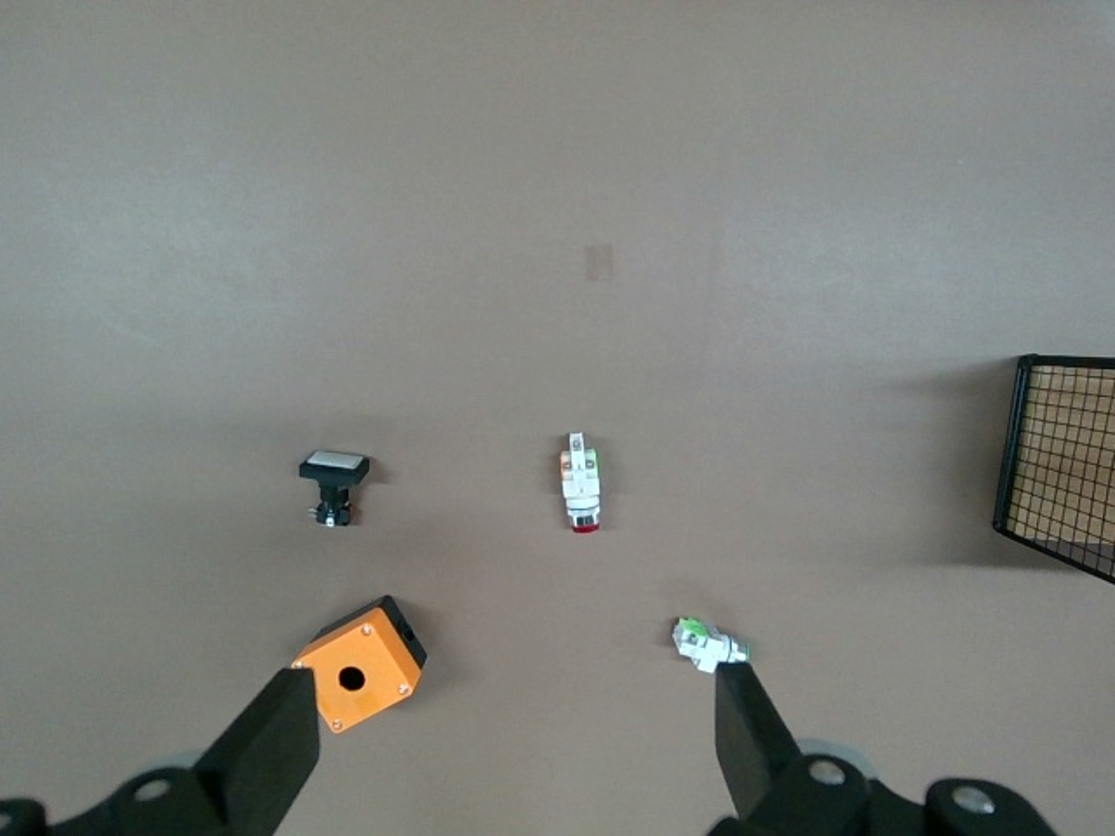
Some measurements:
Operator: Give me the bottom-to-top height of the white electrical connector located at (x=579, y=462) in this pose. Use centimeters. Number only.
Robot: 3.6
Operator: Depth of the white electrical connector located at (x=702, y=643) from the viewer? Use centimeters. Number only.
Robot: 56.8
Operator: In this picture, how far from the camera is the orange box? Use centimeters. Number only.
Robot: 54.4
